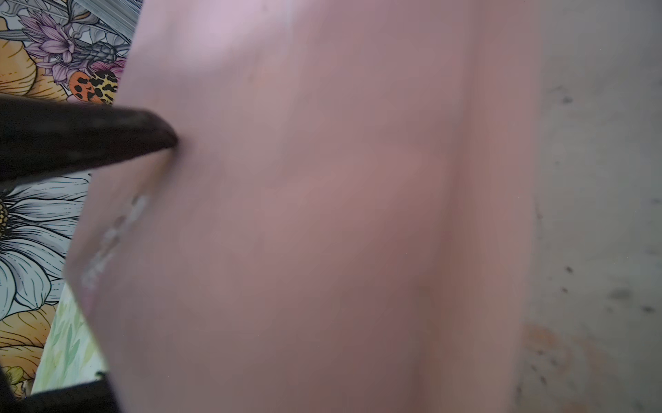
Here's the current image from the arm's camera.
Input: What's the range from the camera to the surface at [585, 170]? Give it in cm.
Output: 6.9 centimeters or so.
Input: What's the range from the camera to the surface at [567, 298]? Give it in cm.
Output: 6.6 centimeters or so.
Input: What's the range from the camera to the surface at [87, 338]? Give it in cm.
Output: 29.7 centimeters or so.
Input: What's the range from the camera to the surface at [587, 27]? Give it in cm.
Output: 7.6 centimeters or so.
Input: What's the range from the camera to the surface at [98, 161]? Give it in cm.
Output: 6.6 centimeters or so.
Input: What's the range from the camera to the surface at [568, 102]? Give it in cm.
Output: 7.5 centimeters or so.
